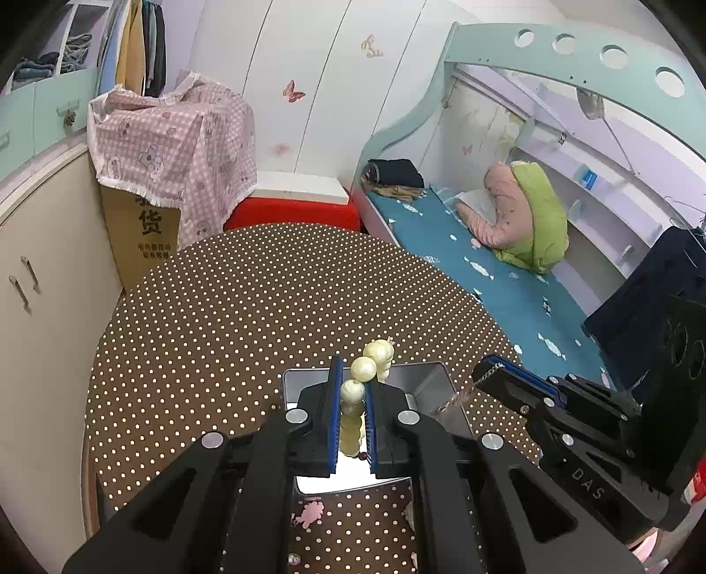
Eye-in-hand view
[request] How far is the spot at x=450, y=319 from me, looking through this camera?
[reply] Depth: 40.0cm.
[request] How much distance separates the camera from the spot at x=354, y=321?
[reply] Roughly 34.3cm from the viewpoint.
[request] Which is nearest the camera out of the spot at x=377, y=312 and the spot at x=547, y=313?
[reply] The spot at x=377, y=312 is in front.
[request] Estimate depth: the spot at x=549, y=319.
[reply] 106.9cm, roughly.
[request] What's the depth to the spot at x=551, y=152?
[reply] It's about 137.8cm away.
